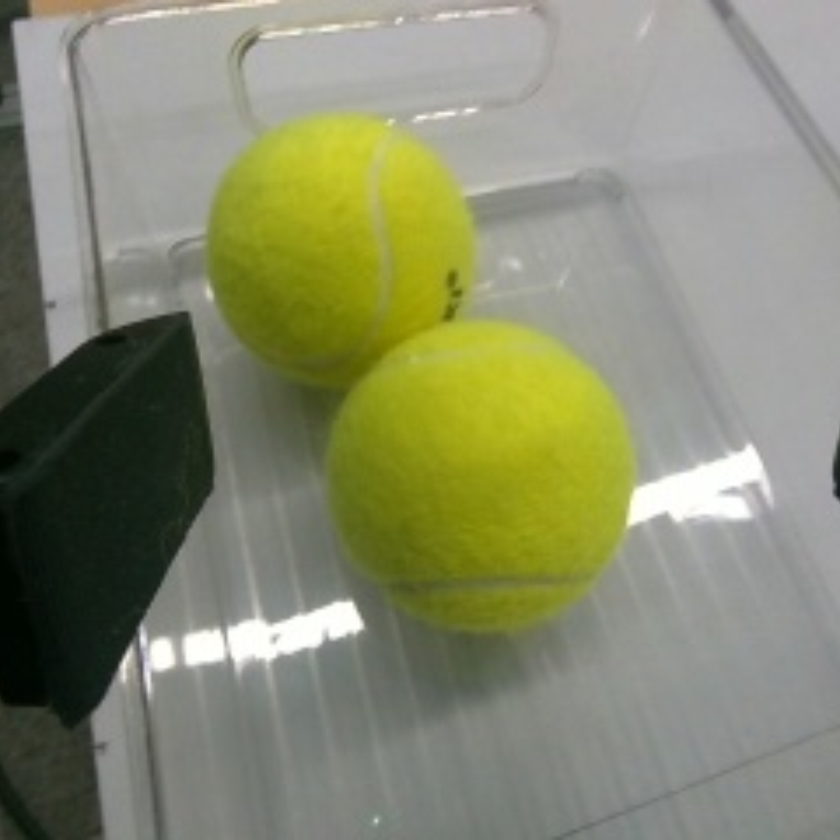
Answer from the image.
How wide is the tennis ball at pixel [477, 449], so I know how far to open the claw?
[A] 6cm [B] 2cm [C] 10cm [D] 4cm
[A] 6cm

